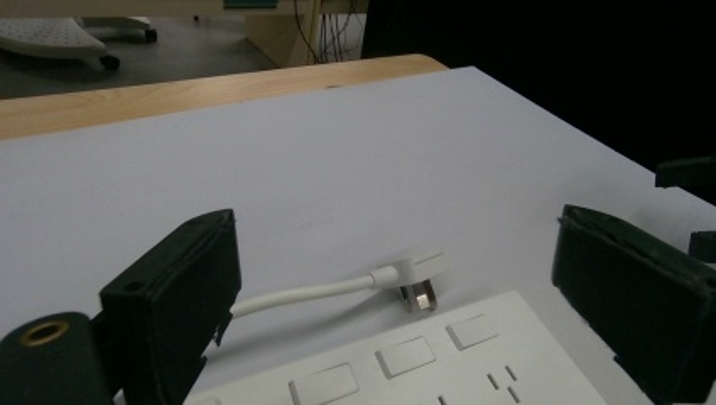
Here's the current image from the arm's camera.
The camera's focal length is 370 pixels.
Prompt: I want the one farther from the camera, point [53, 270] or point [436, 76].
Response: point [436, 76]

Prompt: Can you tell me whether point [277, 345] or point [343, 132] is closer to the camera?
Response: point [277, 345]

Prompt: In this picture, how far from the camera is point [171, 37] in centimeters? Round it.
Response: 177

